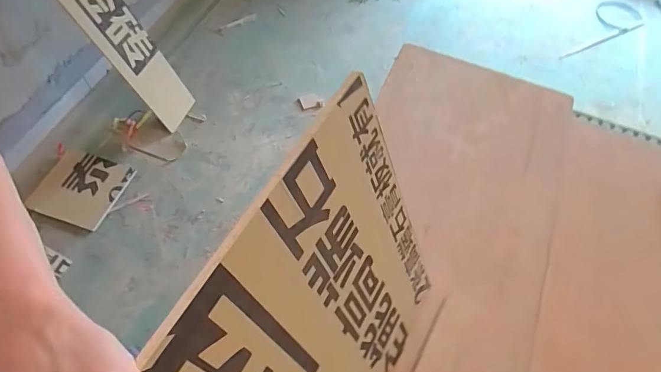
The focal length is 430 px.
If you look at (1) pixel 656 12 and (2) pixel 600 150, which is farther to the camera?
(1) pixel 656 12

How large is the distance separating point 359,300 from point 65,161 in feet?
4.729

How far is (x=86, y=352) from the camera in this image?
26.3 centimetres

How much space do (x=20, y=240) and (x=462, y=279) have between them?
61.3 centimetres

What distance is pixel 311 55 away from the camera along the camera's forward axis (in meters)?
1.914

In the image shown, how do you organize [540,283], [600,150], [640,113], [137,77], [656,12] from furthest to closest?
1. [656,12]
2. [640,113]
3. [137,77]
4. [600,150]
5. [540,283]

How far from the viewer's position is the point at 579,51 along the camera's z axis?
6.574 feet

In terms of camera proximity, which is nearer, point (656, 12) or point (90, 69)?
point (90, 69)

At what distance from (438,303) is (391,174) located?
28.5 cm

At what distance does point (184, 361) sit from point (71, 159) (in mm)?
1505

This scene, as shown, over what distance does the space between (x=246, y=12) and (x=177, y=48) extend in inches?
13.85

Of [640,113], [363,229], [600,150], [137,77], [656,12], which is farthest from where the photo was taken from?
[656,12]

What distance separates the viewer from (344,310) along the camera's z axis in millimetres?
479

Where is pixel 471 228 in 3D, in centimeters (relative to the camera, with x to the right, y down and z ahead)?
(25.4, 7.6, 77.0)

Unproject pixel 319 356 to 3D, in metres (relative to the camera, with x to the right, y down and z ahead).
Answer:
(-0.011, 0.184, 0.460)

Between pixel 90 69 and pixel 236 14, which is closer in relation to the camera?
pixel 90 69

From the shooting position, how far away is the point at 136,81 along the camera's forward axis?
1482mm

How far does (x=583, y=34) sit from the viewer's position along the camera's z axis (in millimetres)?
2067

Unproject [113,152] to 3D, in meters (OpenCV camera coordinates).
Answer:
(-0.810, -0.127, 1.583)

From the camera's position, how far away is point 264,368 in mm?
380

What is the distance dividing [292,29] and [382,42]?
17.12 inches

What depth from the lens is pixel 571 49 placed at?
6.623ft

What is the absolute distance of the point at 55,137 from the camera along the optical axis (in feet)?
5.108
